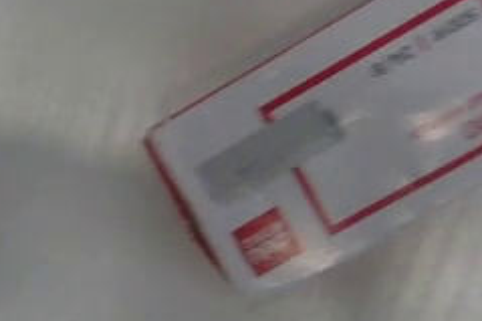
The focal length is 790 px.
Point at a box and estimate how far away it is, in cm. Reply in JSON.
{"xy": [438, 83], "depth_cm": 13.6}
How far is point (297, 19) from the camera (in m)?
0.148
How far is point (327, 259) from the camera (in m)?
0.145
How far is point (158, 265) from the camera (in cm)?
15.9
